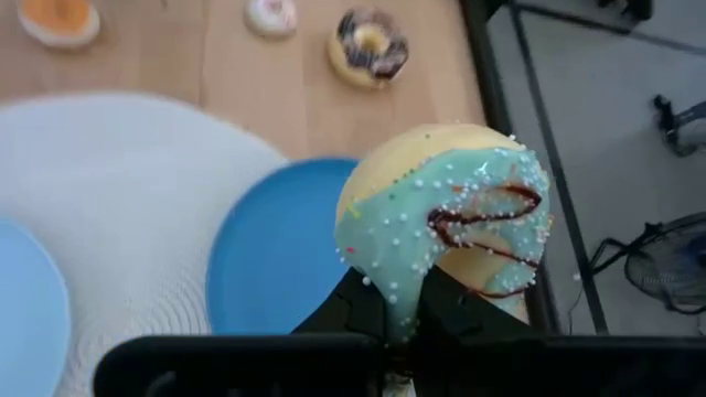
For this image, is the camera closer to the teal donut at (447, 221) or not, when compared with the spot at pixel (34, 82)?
Yep

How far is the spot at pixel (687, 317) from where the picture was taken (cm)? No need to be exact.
163 cm.

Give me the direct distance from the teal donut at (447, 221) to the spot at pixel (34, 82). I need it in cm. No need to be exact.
Roughly 33 cm.

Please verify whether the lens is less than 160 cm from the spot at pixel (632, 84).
Nope

